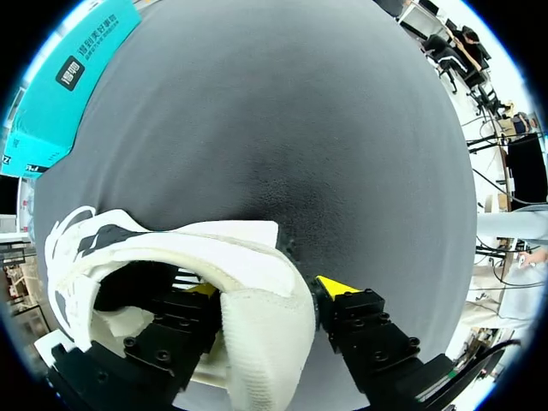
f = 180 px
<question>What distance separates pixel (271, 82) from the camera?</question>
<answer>0.150 m.</answer>
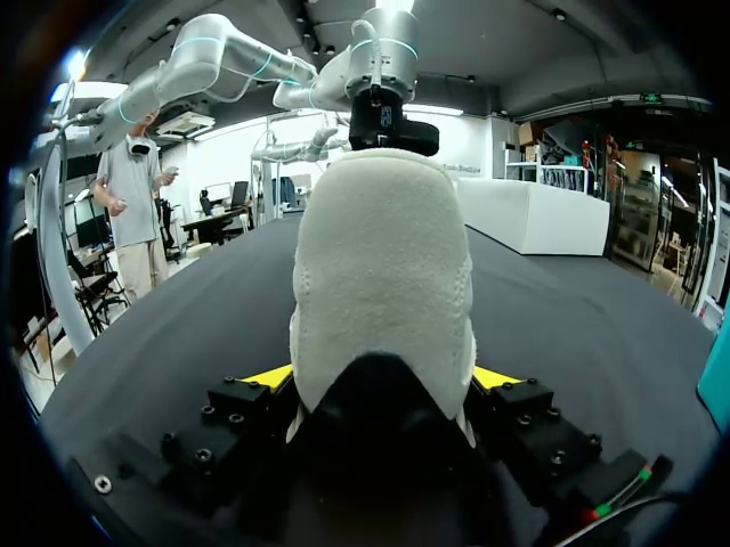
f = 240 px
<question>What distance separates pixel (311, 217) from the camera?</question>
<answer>0.074 m.</answer>
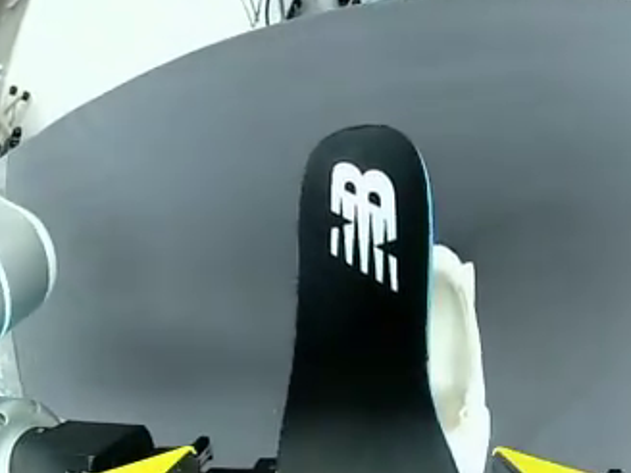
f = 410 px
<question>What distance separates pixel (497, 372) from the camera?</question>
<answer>0.402 m.</answer>
